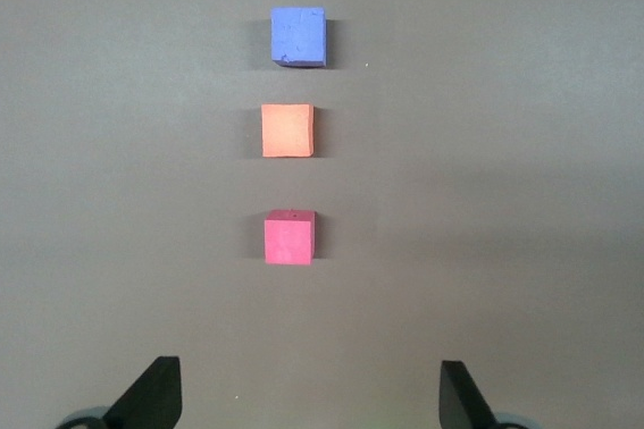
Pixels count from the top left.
**Tell me how much farther the gripper must advance to line up with the purple-blue cube near (298, 27). In cm, please.**
37

**How far off is the orange block near (285, 123) from whoever took this picture? In cm, please.**
53

**How far would the fingers have to move in a straight line to touch the pinkish-red cube near (287, 228)? In cm, please.**
41

**how far left or right do the fingers have to go to be in line with the orange block near (285, 123)
In cm, please. Positive means right.**
-5

**Give the horizontal offset in the image from the fingertips to the purple-blue cube near (298, 27). In cm, please. Use signs: + is right.**
-4

**Relative to the claw's center line in the wrist camera, how far up or down is the orange block near (285, 123)? In cm, please. Positive means down.**
-15

